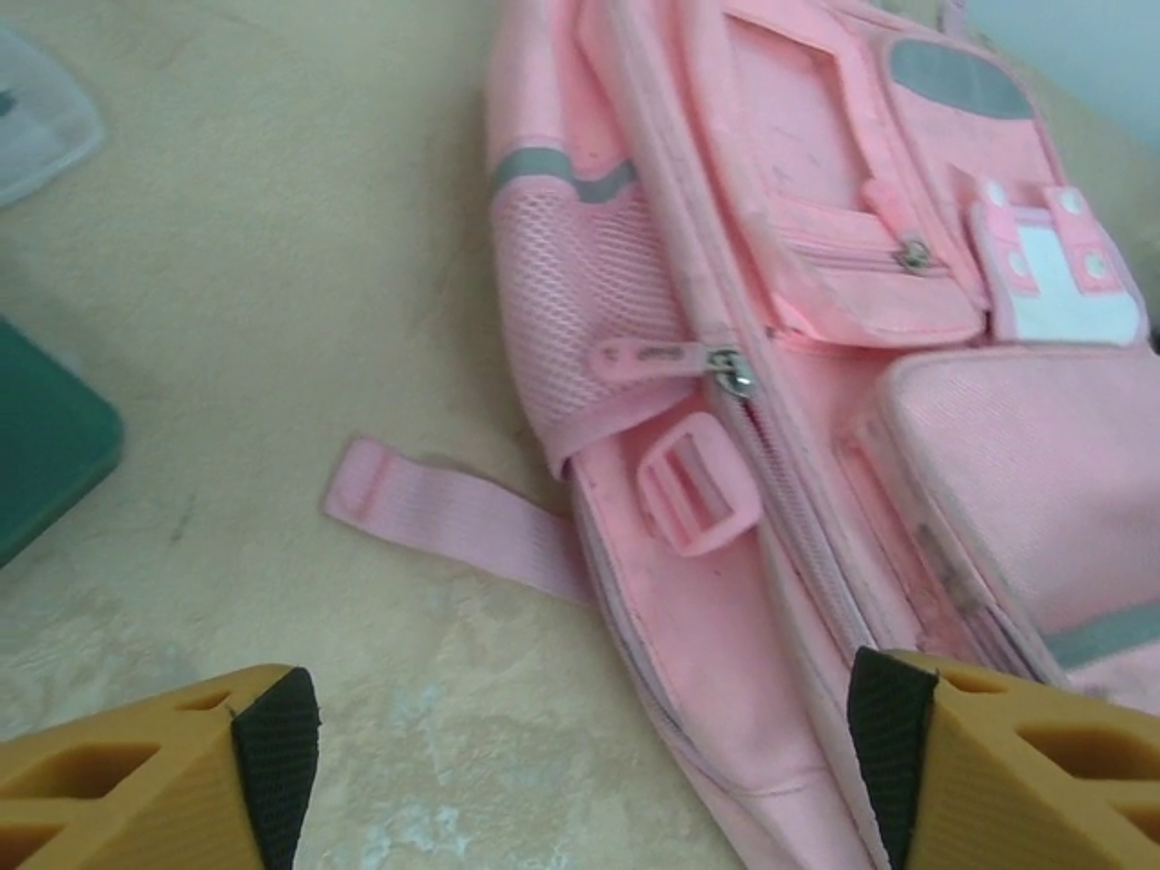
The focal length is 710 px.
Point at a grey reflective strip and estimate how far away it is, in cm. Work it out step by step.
Location: (530, 162)
Opposite edges: (496, 169), (633, 181)
Span in the image = √((633 - 496)² + (181 - 169)²) = 138 px
Real span ≈ 4.3 cm
Depth = focal length · real span / span in the image = 710 · 4.3 / 138 = 22.1 cm
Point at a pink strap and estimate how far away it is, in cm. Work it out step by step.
Location: (441, 512)
Opposite edges: (455, 559), (483, 480)
Span in the image = √((483 - 455)² + (559 - 480)²) = 84 px
Real span ≈ 2.5 cm
Depth = focal length · real span / span in the image = 710 · 2.5 / 84 = 21.1 cm
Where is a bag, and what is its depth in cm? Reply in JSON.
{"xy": [836, 370], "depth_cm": 22.8}
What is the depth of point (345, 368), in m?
0.22
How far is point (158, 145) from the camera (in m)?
0.21
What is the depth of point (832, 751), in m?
0.19
